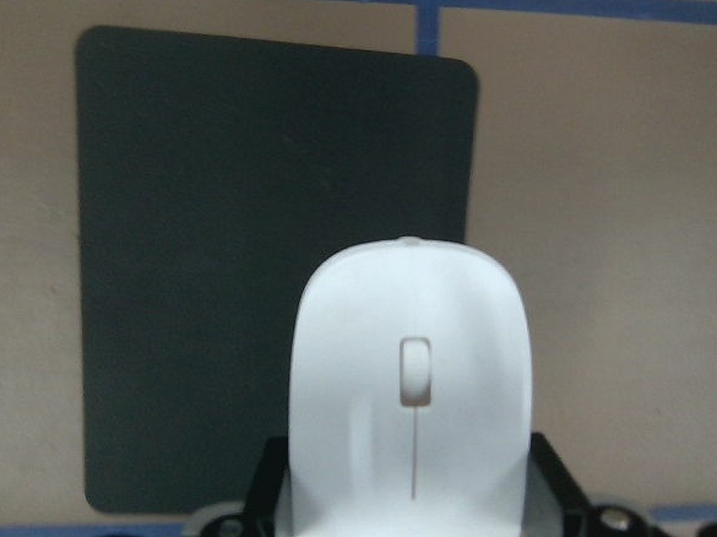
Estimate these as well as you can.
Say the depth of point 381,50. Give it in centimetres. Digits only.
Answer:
23.2
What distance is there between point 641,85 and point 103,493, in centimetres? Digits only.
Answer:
29.7
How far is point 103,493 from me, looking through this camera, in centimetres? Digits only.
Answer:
25.4
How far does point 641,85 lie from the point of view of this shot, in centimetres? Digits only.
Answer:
24.5
